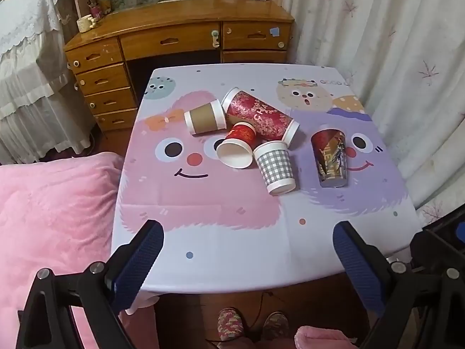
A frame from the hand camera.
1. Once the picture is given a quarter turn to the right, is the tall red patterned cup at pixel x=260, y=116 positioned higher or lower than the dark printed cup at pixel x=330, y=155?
higher
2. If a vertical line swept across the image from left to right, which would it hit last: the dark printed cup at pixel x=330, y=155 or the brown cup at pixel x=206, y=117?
the dark printed cup
